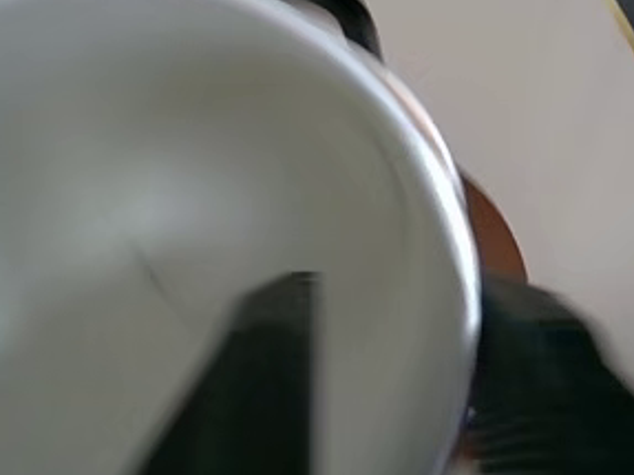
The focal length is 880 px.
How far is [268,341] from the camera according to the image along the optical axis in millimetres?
76

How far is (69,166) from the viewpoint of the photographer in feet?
0.433

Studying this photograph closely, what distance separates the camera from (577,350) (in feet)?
0.248

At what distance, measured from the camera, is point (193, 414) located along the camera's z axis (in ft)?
0.234

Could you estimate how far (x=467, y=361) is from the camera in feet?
0.275

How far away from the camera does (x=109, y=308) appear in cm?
14.7

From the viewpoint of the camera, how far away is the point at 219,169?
0.140 metres

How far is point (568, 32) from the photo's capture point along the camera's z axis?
268 mm

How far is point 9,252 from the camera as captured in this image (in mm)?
130
